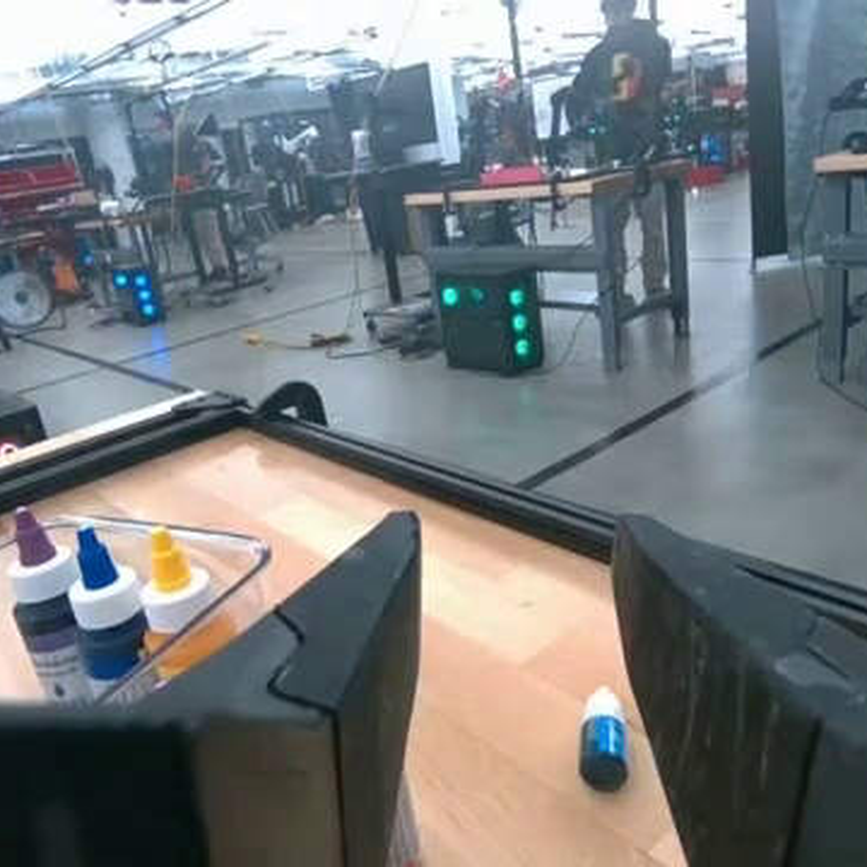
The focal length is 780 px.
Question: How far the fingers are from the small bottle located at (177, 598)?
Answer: 226 mm

